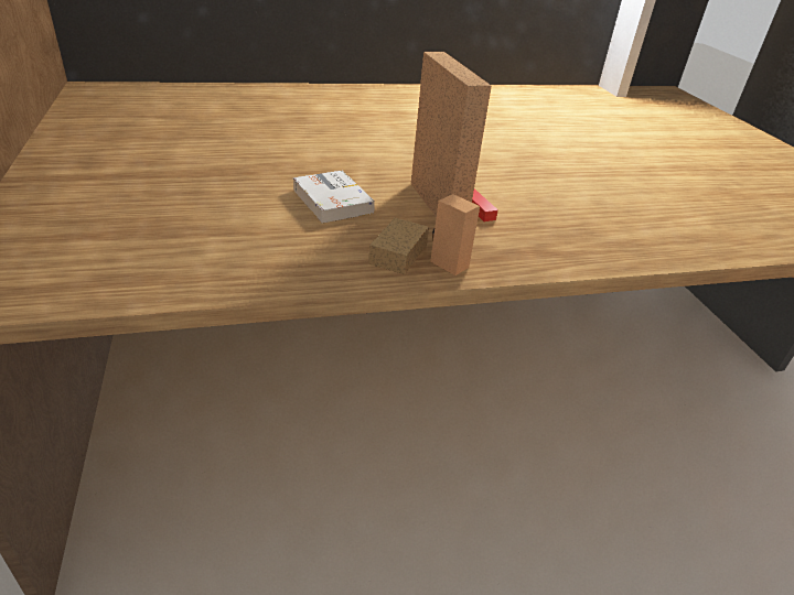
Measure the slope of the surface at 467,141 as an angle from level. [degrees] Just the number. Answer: 90
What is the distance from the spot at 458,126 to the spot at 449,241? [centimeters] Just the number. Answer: 19.2
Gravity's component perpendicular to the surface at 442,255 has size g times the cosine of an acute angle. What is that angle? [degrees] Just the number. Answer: 90
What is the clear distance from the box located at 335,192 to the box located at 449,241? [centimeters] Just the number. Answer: 17.5
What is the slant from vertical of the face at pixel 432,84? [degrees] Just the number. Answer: 0
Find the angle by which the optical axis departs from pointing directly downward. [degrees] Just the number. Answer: 54
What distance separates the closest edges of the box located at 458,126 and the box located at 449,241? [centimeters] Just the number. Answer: 7.7
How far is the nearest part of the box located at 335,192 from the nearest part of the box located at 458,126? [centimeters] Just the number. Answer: 10.9
